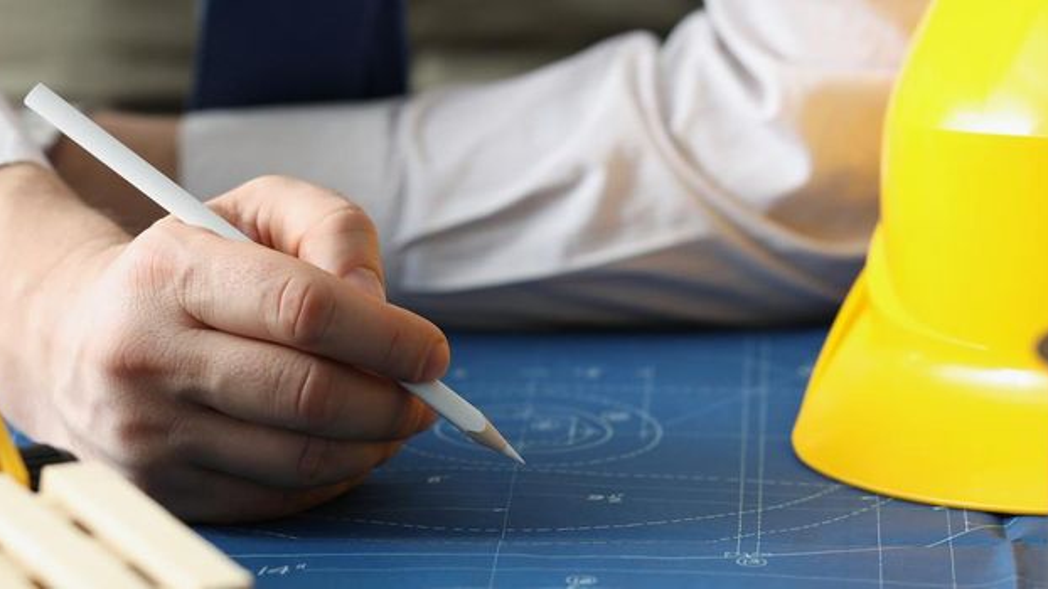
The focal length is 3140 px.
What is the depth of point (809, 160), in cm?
105.1
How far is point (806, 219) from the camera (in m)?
1.065
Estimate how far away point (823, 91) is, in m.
1.051
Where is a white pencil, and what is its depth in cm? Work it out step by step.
Location: (223, 229)
Edges: (32, 91), (524, 461)
Size in the image = sqrt((524 - 32)^2 + (461 - 91)^2) = 616 px
Real size ≈ 16.0 cm
Distance from the camera = focal length * real size / size in the image = 3140 * 16.0 / 616 = 81.6 cm
